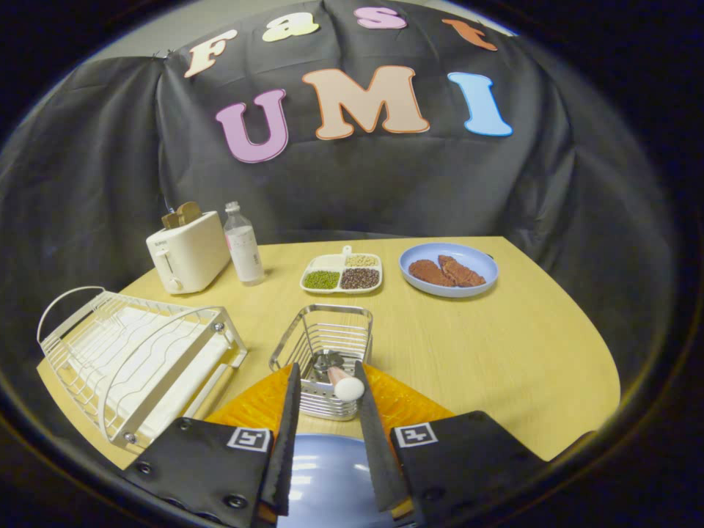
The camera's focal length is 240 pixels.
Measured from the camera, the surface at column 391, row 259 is fifty-two centimetres away.
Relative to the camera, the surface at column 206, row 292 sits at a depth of forty-seven centimetres.
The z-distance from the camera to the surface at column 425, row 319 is thirty-three centimetres.
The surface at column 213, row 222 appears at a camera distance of fifty-five centimetres.
